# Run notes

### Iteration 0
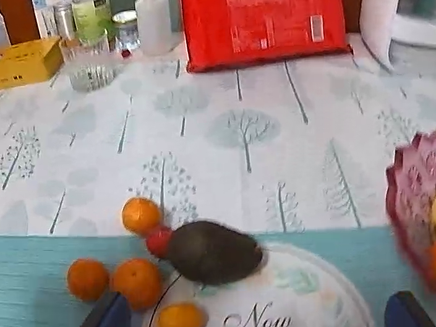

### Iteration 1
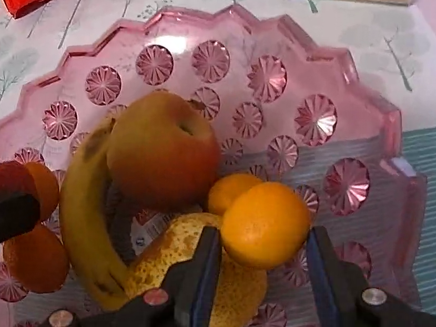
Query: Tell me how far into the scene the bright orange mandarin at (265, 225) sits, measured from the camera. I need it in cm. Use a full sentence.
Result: The z-distance from the camera to the bright orange mandarin at (265, 225) is 10.9 centimeters.
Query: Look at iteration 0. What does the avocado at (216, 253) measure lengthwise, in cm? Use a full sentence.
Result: Lengthwise, the avocado at (216, 253) comes in at around 8.1 centimeters.
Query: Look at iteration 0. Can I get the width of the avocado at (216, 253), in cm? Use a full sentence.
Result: Side to side, the width of the avocado at (216, 253) is about 5.3 centimeters.
